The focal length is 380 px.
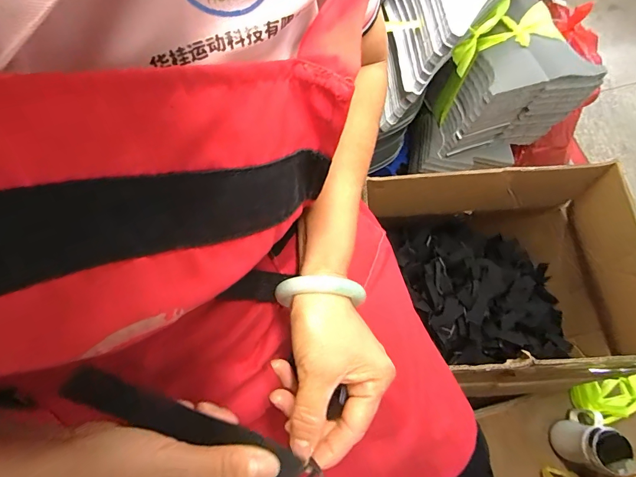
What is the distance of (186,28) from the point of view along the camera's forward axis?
0.155 m

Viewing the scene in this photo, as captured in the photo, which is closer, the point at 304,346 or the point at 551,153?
the point at 304,346

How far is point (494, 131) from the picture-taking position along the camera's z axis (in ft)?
2.697

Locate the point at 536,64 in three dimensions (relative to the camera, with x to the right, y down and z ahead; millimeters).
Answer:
(421, -336, 734)

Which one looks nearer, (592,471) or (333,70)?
(333,70)

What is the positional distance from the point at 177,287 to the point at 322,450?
149 millimetres

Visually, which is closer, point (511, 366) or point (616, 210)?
point (511, 366)

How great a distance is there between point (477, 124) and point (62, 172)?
74.3cm

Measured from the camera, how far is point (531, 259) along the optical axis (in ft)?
3.301

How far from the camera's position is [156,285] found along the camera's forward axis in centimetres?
19.6

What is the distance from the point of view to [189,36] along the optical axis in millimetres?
158

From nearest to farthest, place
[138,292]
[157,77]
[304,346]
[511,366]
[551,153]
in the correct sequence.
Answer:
[157,77]
[138,292]
[304,346]
[511,366]
[551,153]

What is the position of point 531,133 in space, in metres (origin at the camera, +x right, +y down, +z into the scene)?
(0.485, -0.240, 0.869)

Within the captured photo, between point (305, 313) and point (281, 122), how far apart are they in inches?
5.18

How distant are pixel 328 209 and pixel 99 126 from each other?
177 mm

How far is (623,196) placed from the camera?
67.6 cm

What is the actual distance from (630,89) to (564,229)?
977mm

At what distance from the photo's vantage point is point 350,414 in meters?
0.258

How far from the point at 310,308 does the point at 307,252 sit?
0.145ft

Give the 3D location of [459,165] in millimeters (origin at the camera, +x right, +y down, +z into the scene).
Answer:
(319, -166, 859)

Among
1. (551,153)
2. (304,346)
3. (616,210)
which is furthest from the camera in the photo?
(551,153)

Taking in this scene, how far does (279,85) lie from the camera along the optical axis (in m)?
0.190

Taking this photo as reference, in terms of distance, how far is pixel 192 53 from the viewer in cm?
16.2
